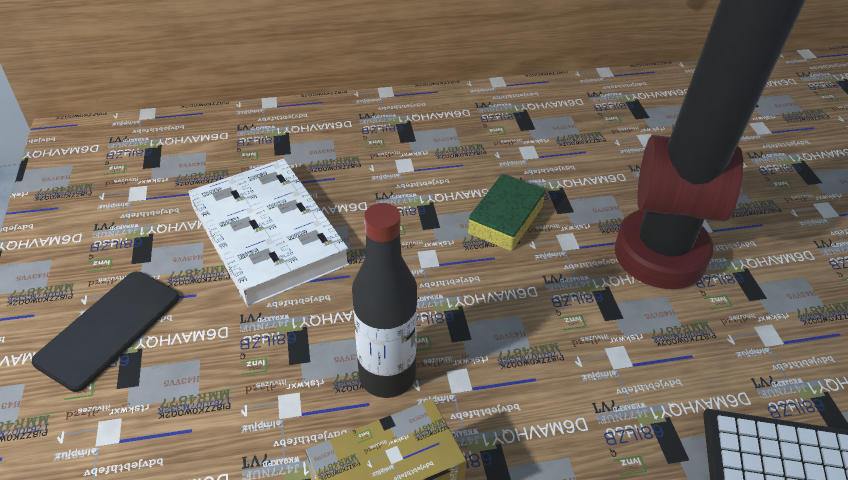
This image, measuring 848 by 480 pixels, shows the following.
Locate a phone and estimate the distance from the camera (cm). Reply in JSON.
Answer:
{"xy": [105, 331], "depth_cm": 80.9}

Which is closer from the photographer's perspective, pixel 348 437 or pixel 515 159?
pixel 348 437

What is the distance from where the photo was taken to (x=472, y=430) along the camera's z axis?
2.437ft

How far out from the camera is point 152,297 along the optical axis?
84.3 cm

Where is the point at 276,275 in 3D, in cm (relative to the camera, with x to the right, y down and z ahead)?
(-16.6, 4.0, 84.2)

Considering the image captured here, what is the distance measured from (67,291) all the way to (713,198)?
723 millimetres

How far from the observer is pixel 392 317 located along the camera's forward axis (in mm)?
674

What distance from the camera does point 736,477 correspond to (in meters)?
0.695

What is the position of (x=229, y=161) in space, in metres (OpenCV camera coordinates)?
(-0.266, -0.107, 1.023)

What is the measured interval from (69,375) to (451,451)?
41.1 centimetres

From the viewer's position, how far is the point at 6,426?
2.417 feet

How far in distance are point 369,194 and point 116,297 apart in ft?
1.089

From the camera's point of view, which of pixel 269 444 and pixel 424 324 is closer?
pixel 269 444

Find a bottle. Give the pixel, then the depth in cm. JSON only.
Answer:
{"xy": [385, 308], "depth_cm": 66.6}

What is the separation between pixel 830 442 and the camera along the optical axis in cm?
72.2

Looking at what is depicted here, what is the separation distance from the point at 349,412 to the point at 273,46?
56.7 cm

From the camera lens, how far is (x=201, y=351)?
0.803 metres

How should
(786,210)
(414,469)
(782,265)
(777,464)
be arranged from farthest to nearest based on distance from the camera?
1. (786,210)
2. (782,265)
3. (777,464)
4. (414,469)

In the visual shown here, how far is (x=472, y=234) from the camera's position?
3.049 ft
